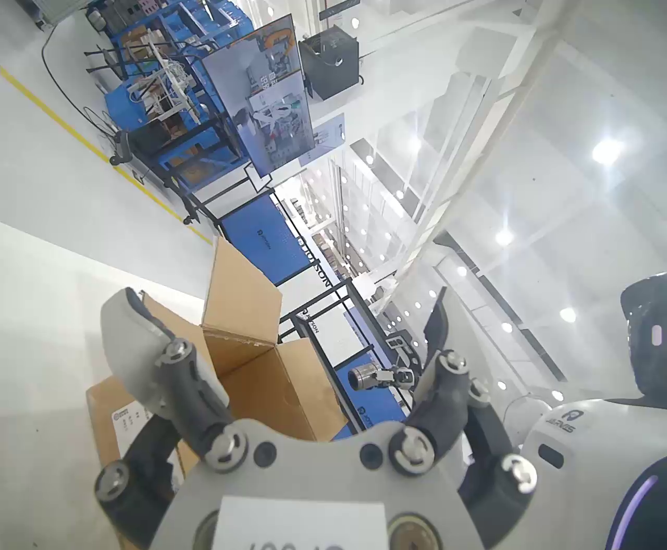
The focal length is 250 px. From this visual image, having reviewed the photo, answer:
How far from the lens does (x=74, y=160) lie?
1.476 m

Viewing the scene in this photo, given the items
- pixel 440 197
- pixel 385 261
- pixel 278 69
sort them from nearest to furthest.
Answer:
pixel 278 69
pixel 440 197
pixel 385 261

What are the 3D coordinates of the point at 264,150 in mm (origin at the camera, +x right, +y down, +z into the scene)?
(-606, -1450, 2776)

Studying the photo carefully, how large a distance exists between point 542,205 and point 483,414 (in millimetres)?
5451

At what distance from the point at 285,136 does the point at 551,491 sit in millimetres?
3209

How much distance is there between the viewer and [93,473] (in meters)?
0.231

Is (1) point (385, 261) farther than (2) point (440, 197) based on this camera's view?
Yes

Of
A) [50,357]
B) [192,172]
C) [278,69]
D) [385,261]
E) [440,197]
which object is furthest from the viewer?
[385,261]

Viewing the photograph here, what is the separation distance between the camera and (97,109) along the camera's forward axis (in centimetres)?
207.2

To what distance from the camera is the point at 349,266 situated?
664.9cm

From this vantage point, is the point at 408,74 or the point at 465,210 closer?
the point at 408,74

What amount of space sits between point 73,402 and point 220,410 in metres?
0.317

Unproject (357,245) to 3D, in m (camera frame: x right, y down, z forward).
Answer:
(1.066, -0.938, 6.935)

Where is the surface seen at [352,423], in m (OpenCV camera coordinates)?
(0.153, 0.656, 1.118)

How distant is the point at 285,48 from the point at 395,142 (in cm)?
344.0

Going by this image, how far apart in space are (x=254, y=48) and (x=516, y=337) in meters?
6.853

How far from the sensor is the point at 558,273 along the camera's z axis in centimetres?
412.5

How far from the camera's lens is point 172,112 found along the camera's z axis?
2.341m

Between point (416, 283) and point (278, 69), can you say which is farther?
point (416, 283)

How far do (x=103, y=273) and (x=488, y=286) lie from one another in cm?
685.0

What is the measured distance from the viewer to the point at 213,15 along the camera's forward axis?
2.797 meters

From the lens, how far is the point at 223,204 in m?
3.723

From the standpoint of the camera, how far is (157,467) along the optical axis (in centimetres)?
7.1
